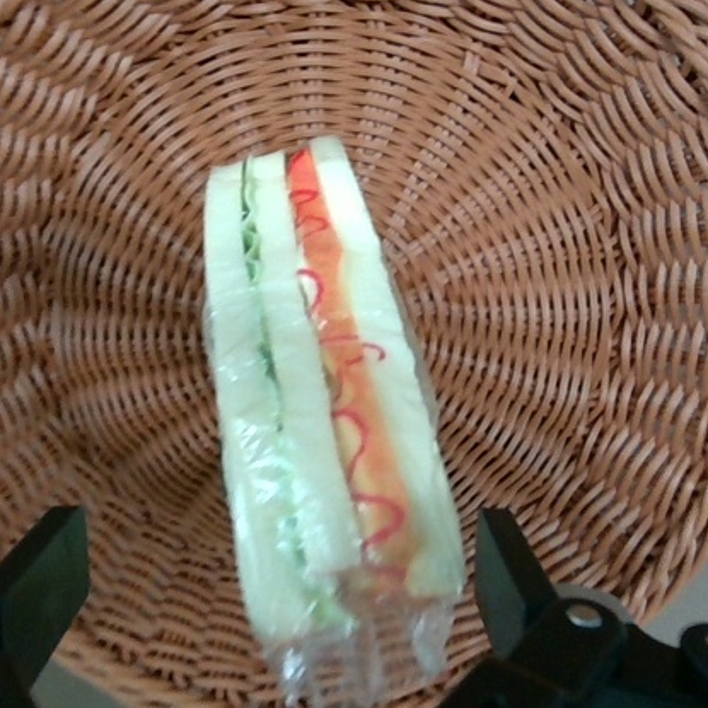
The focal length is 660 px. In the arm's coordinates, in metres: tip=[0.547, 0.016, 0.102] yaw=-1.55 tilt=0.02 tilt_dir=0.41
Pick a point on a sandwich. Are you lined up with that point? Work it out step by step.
Sandwich: pixel (313, 400)
Where the gripper would land: (286, 519)
Gap right in the image ≈ 0.008 m
Gap up in the image ≈ 0.031 m
Image right, in the arm's axes = (cos(yaw), sin(yaw)) = (cos(-1.55), sin(-1.55)) = (0.021, -1.000)
Image up, in the arm's axes = (-sin(yaw), cos(yaw)) = (1.000, 0.021)
Move = gap right × image right + gap up × image up = 0.008 × (0.021, -1.000) + 0.031 × (1.000, 0.021) = (0.031, -0.007) m
Goal = tip + move = (0.547, 0.016) + (0.031, -0.007) = (0.578, 0.009) m
Length of the move = √(0.031² + (-0.007)²) = 0.032 m
Lined up (within 0.02 m)? 0.032 ≥ 0.02, so no
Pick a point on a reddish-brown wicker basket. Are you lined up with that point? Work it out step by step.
Reddish-brown wicker basket: pixel (603, 145)
Where the gripper would land: (286, 519)
Gap right in the image ≈ 0.106 m
Gap up in the image ≈ 0.098 m
Image right, in the arm's axes = (cos(yaw), sin(yaw)) = (cos(-1.55), sin(-1.55)) = (0.021, -1.000)
Image up, in the arm's axes = (-sin(yaw), cos(yaw)) = (1.000, 0.021)
Move = gap right × image right + gap up × image up = 0.106 × (0.021, -1.000) + 0.098 × (1.000, 0.021) = (0.100, -0.104) m
Goal = tip + move = (0.547, 0.016) + (0.100, -0.104) = (0.647, -0.088) m
Length of the move = √(0.100² + (-0.104)²) = 0.144 m
Lined up (within 0.02 m)? 0.144 ≥ 0.02, so no
